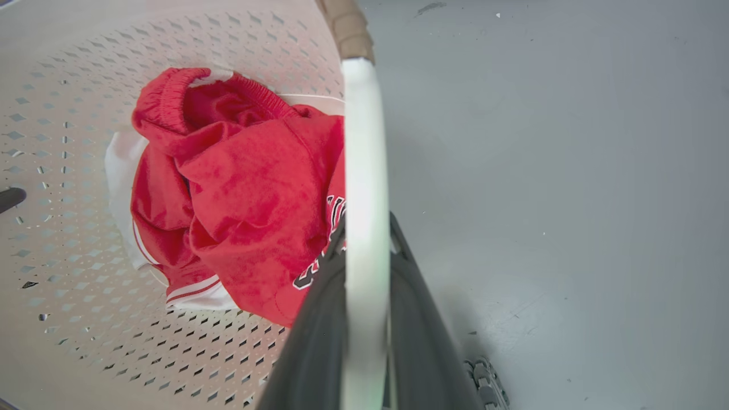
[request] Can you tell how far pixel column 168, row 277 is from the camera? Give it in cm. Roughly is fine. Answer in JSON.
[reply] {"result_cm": 26}
